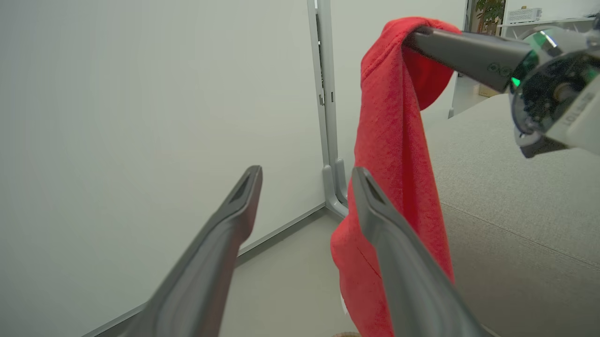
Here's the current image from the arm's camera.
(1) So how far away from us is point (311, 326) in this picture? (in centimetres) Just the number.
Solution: 58
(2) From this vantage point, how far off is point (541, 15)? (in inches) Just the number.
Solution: 104
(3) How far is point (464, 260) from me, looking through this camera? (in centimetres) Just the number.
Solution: 42
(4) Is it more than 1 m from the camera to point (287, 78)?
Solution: No.
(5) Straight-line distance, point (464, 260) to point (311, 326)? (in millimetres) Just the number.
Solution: 401
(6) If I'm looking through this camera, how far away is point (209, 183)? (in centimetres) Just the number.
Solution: 62
